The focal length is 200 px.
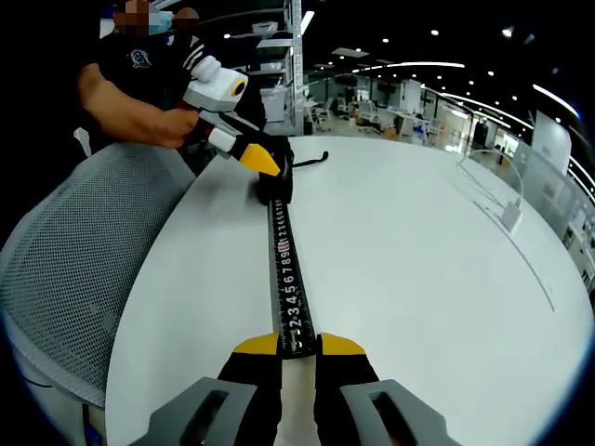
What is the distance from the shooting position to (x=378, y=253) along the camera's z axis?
0.636 feet

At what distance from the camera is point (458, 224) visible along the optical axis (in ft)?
0.769

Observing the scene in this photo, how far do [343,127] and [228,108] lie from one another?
4.183 meters

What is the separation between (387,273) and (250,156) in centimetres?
19.5

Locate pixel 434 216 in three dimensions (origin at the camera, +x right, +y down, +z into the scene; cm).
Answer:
(20.3, -3.0, 24.6)

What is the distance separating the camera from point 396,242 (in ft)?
0.676

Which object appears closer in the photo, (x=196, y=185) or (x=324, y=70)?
(x=196, y=185)

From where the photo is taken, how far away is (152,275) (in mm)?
168

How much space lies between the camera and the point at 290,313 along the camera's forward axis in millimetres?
131

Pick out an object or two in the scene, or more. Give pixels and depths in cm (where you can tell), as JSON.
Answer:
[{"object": "case", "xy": [273, 181], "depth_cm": 24.2}, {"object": "blade", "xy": [286, 279], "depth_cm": 15.7}, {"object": "mesh chair", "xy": [64, 288]}]

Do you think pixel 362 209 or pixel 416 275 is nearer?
pixel 416 275

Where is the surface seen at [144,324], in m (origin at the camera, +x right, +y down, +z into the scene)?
(-0.141, 0.080, 0.125)

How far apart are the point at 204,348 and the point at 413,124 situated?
4.838 meters

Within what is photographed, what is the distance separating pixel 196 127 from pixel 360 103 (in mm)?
4965

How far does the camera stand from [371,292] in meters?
0.159

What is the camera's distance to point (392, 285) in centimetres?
16.3

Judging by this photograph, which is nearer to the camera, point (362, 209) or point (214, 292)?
point (214, 292)

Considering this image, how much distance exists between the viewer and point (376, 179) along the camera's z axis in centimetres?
32.9
